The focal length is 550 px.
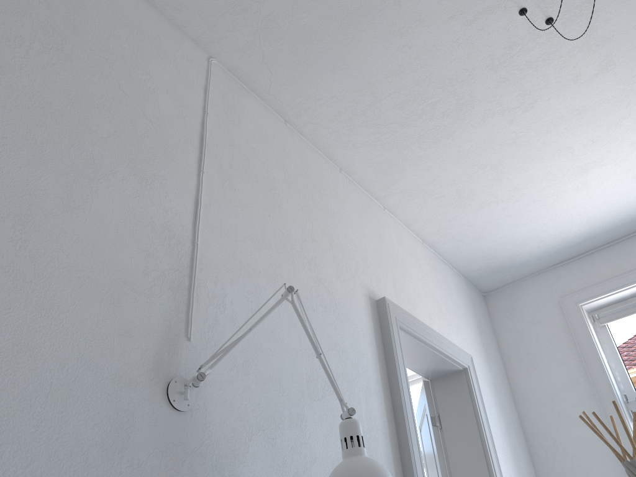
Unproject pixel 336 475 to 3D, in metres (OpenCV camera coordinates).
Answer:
(0.05, 0.63, 1.49)

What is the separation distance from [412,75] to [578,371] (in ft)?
7.38

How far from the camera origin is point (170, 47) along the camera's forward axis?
216 centimetres

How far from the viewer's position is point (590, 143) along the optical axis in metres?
2.98

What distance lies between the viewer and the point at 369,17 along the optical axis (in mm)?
2296

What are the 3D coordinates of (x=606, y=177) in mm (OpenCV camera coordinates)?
(1686, -380, 3219)

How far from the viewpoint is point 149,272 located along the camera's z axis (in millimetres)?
1569

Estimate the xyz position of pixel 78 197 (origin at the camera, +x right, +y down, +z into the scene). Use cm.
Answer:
(-64, -12, 148)

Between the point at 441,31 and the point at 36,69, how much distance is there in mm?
1615

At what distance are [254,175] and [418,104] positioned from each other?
947 millimetres

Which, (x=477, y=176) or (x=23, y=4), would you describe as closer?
(x=23, y=4)

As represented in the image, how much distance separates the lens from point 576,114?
2.81m

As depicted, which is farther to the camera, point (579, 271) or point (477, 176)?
point (579, 271)

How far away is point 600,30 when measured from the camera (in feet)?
7.95

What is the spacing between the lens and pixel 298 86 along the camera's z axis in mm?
2545

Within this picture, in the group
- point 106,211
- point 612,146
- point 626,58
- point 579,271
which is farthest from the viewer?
point 579,271

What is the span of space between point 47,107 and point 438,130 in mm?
1895

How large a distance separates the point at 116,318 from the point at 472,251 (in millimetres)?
2797

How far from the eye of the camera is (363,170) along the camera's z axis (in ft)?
9.93

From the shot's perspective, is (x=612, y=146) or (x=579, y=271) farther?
(x=579, y=271)

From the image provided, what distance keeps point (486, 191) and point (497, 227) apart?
1.26 ft

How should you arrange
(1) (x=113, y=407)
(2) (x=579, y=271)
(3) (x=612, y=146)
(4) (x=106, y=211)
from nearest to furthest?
(1) (x=113, y=407)
(4) (x=106, y=211)
(3) (x=612, y=146)
(2) (x=579, y=271)

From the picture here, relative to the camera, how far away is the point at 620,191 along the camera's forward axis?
3328 millimetres
